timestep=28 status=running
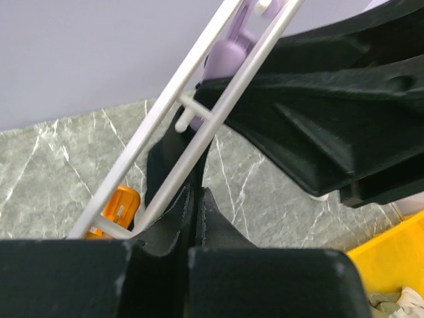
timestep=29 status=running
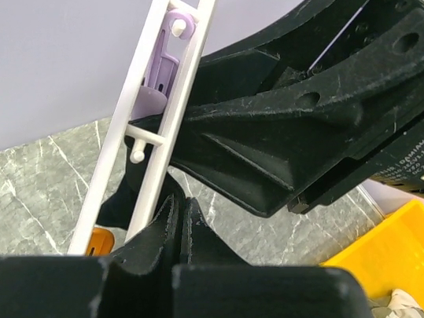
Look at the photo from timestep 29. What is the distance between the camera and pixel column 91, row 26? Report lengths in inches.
17.2
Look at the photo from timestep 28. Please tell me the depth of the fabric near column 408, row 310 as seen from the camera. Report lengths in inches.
21.1
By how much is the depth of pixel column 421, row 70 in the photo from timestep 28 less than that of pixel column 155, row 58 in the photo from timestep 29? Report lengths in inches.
1.3
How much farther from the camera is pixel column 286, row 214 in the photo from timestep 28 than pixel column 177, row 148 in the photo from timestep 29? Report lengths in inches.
17.7
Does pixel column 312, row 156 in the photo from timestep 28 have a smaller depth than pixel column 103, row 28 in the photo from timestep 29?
yes
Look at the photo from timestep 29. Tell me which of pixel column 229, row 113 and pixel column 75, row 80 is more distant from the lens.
pixel column 75, row 80
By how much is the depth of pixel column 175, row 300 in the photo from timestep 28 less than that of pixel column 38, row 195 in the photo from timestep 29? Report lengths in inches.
17.2
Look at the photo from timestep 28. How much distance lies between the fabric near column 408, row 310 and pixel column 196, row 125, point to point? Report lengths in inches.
25.6
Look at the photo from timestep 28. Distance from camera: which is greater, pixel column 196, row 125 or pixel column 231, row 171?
pixel column 231, row 171
